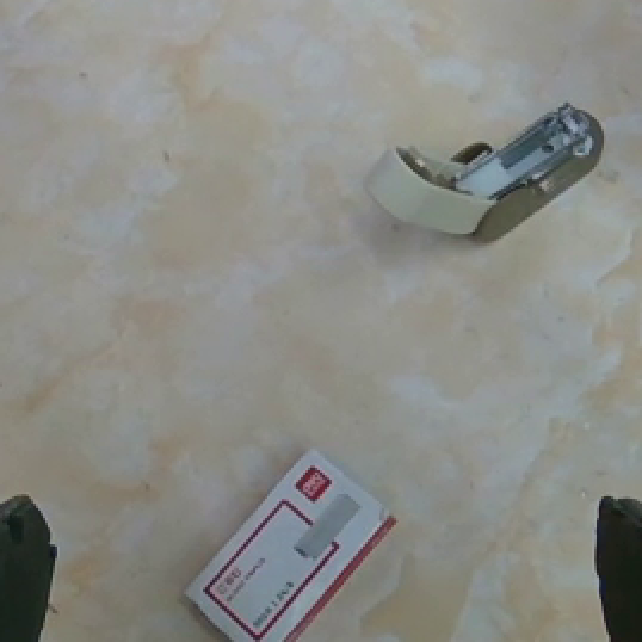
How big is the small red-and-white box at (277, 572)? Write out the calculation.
True size ≈ 6.7 cm
Edge pixels: (225, 633), (354, 483)
Apparent size = √((354 - 225)² + (633 - 483)²) = 198 px
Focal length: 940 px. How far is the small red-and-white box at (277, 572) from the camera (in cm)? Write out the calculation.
Depth = focal length · true size / apparent size = 940 · 6.7 / 198 = 31.8 cm
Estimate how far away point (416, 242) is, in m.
0.36
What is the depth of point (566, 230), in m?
0.35
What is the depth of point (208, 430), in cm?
35.1
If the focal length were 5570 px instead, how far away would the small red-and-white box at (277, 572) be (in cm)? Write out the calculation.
Depth = focal length · true size / apparent size = 5570 · 6.7 / 198 = 188.5 cm
